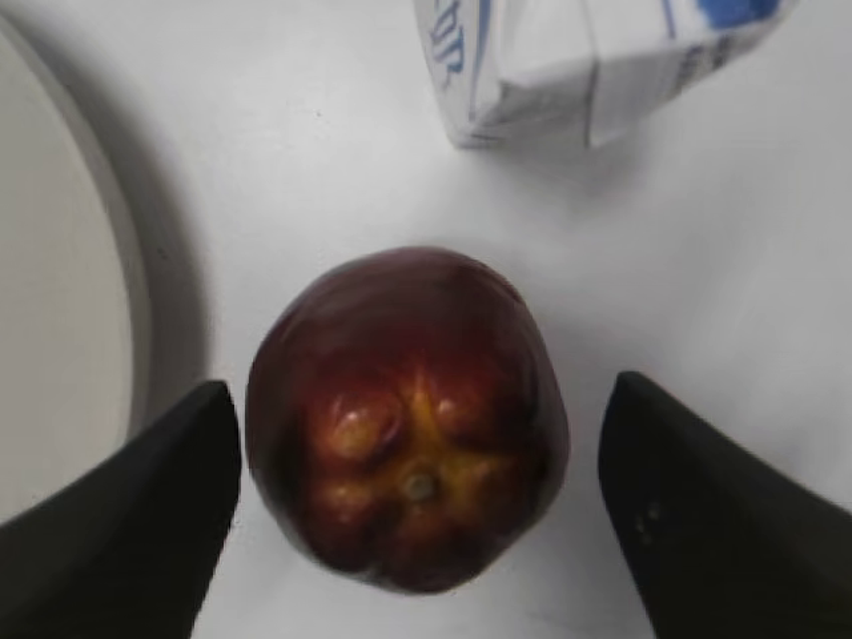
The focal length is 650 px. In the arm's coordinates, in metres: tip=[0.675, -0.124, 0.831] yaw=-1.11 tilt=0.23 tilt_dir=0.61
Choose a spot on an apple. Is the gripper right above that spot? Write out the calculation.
Apple: pixel (405, 413)
Spot straight below the gripper: (422, 432)
Offset right in the image ≈ -0.001 m
Offset up in the image ≈ 0.015 m
Image right, in the arm's axes = (cos(yaw), sin(yaw)) = (cos(-1.11), sin(-1.11)) = (0.445, -0.896)
Image up, in the arm's axes = (-sin(yaw), cos(yaw)) = (0.896, 0.445)
Move = offset right · image right + offset up · image up = -0.001 · (0.445, -0.896) + 0.015 · (0.896, 0.445) = (0.013, 0.008) m
New position = tip + move = (0.675, -0.124) + (0.013, 0.008) = (0.688, -0.116) m
Distance to move = √(0.013² + 0.008²) = 0.015 m
Lined up (within 0.02 m)? 0.015 < 0.02, so yes
